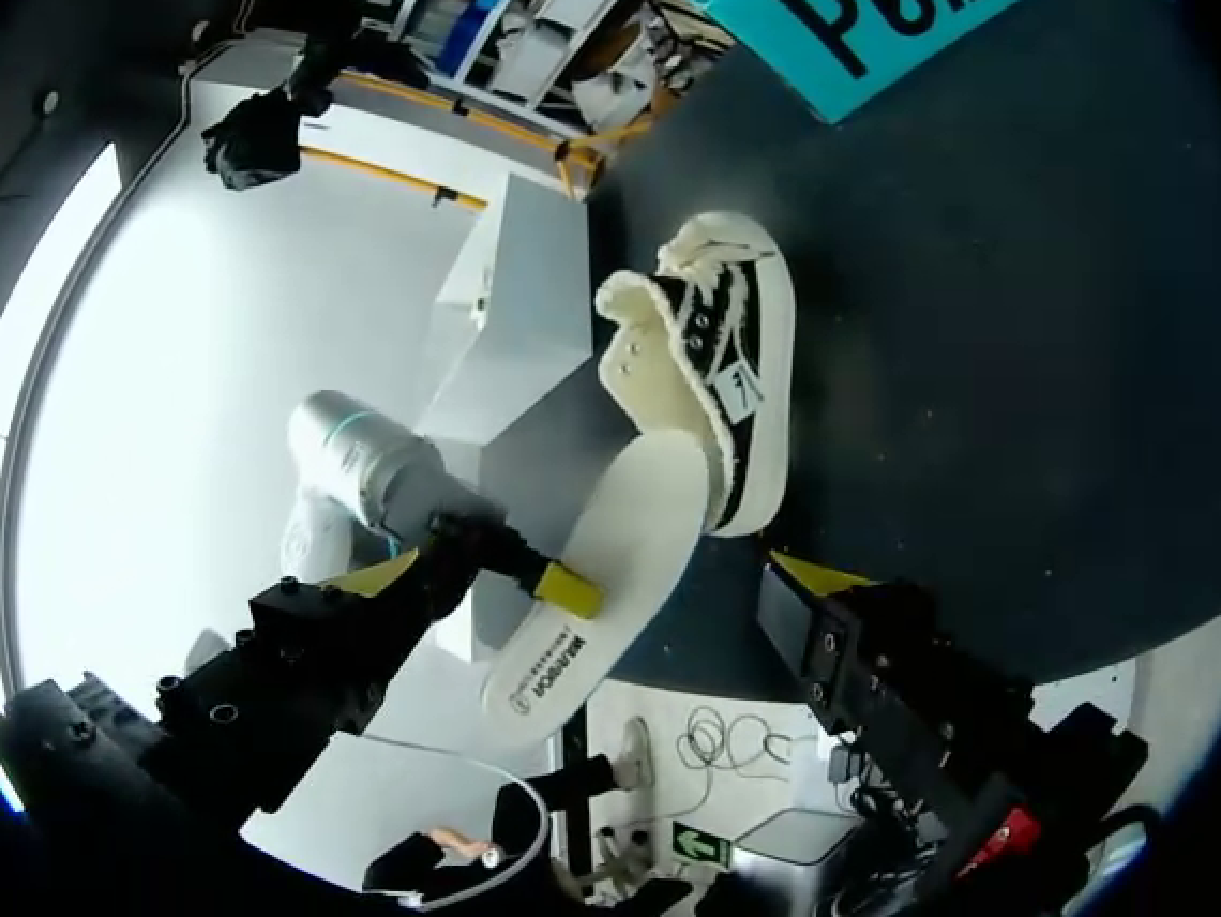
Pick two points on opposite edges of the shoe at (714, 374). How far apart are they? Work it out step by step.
True size ≈ 13.4 cm
Edges: (600, 374), (789, 374)
Apparent size = 789 − 600 = 189 px
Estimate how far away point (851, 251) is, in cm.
27.3
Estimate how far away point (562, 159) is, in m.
2.06
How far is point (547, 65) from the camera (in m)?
1.80
